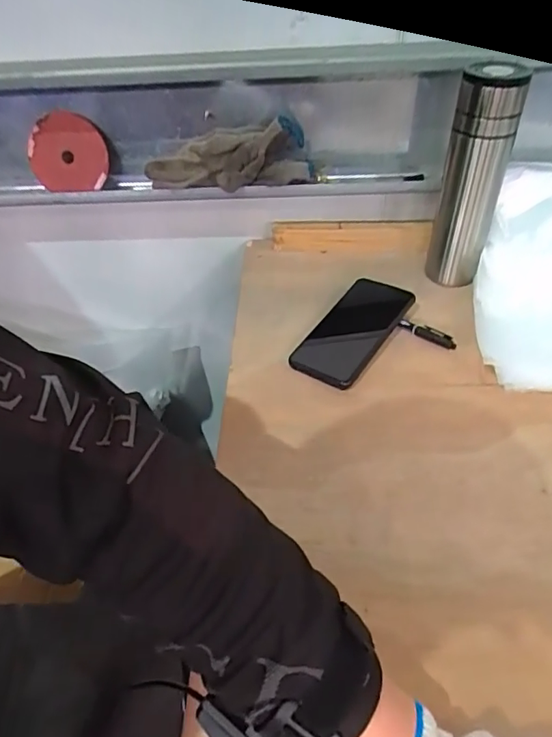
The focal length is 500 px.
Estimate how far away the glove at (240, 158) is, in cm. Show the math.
Edge pixels: (146, 177), (304, 145)
Actual size: about 21.1 cm
Apparent size = sqrt((304 - 146)^2 + (177 - 145)^2) = 161 px
Distance from the camera = focal length * actual size / apparent size = 500 * 21.1 / 161 = 65.5 cm
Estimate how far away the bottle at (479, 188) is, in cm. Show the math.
Edge pixels: (501, 62), (444, 286)
Actual size: about 26.2 cm
Apparent size = sqrt((501 - 444)^2 + (286 - 62)^2) = 231 px
Distance from the camera = focal length * actual size / apparent size = 500 * 26.2 / 231 = 56.7 cm
